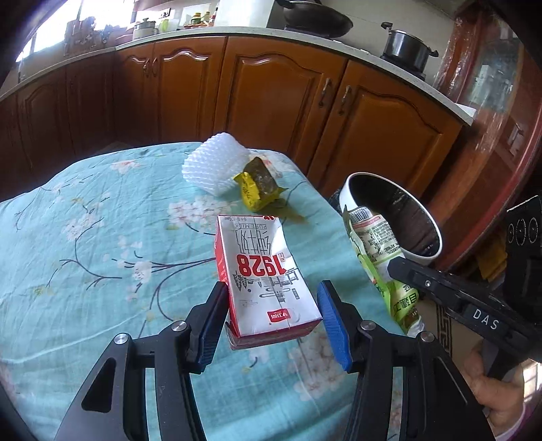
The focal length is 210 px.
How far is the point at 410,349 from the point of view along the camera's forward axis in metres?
0.063

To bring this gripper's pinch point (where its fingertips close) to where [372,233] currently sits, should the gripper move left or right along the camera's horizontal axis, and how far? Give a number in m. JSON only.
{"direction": "right", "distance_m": 0.090}

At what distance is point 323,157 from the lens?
0.713 meters

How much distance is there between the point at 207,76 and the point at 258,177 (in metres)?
0.734

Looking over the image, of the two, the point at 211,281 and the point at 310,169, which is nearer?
the point at 211,281

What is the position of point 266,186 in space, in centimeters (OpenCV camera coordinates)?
(-0.9, -4.8, 22.6)

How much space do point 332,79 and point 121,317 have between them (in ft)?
2.417

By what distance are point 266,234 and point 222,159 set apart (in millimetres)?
146

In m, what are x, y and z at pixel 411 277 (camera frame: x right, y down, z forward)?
(0.113, 0.038, 0.146)

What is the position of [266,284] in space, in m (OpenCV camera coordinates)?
(-0.004, 0.029, 0.114)

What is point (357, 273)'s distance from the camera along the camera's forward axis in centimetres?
21.9

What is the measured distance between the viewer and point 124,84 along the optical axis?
76.6 cm

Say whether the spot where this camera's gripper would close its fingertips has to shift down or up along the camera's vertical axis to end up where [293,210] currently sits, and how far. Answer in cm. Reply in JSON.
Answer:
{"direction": "up", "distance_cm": 6.3}

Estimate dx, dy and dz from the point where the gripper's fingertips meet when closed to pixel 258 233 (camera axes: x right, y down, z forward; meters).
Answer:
(-0.010, -0.033, 0.004)

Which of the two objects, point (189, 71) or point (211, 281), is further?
point (189, 71)

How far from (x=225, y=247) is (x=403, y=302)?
0.510 ft

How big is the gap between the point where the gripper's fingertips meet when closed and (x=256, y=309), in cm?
3.0

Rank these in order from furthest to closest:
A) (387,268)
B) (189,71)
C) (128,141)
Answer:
(128,141) > (189,71) > (387,268)

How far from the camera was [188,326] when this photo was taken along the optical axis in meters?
0.074

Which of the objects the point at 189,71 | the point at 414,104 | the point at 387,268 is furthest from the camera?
the point at 189,71

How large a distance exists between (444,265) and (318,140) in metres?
0.685

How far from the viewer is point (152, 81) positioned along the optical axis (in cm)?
73.1

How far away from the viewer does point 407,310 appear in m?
0.156

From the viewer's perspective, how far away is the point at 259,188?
222 millimetres

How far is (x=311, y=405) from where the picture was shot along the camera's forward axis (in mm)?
123

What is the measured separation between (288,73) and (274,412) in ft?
2.564

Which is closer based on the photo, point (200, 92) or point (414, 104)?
point (414, 104)
